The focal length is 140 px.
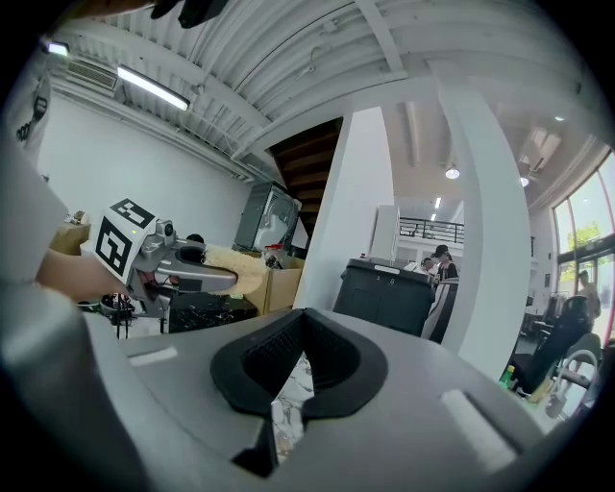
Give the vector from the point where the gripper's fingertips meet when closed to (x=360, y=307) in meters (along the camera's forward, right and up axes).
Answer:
(0.642, 0.316, -0.324)

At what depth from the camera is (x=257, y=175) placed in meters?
2.780

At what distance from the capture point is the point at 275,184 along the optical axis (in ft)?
5.323

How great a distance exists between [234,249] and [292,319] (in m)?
1.852

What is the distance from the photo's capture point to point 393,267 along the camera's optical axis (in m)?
0.662

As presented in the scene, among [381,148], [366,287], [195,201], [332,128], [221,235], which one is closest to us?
[366,287]

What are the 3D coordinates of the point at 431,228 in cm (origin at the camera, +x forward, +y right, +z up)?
(435.4, 463.9, 45.0)

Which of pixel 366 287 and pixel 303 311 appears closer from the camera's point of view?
pixel 303 311

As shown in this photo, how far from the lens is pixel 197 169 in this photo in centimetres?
234.2

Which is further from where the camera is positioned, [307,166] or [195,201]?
[195,201]

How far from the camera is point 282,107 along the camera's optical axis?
4.506 ft

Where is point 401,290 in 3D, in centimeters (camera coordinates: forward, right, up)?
(66.0, 49.9, -26.4)

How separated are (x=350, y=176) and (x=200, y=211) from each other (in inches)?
112.45

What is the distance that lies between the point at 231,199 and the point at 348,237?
2.819m

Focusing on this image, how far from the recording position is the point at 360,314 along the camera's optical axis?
28.94 inches

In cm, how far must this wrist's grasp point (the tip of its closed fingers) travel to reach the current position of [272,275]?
72.5

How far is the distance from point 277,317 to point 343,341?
0.154 feet

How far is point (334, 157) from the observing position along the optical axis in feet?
3.424

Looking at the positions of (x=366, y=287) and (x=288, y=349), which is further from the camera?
(x=366, y=287)

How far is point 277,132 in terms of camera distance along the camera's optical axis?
5.129 feet

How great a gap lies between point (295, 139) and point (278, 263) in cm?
176.9

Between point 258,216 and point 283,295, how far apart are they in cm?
101.9

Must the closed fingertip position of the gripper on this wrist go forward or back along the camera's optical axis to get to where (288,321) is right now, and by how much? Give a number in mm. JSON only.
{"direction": "back", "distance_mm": 19}

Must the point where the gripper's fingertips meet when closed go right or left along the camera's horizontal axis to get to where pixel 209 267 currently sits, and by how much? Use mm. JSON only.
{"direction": "left", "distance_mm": 122}

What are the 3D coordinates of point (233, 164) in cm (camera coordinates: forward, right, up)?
(255.1, -147.1, 152.5)

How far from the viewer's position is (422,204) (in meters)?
4.068

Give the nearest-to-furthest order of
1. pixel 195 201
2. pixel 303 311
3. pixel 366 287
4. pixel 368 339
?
1. pixel 368 339
2. pixel 303 311
3. pixel 366 287
4. pixel 195 201
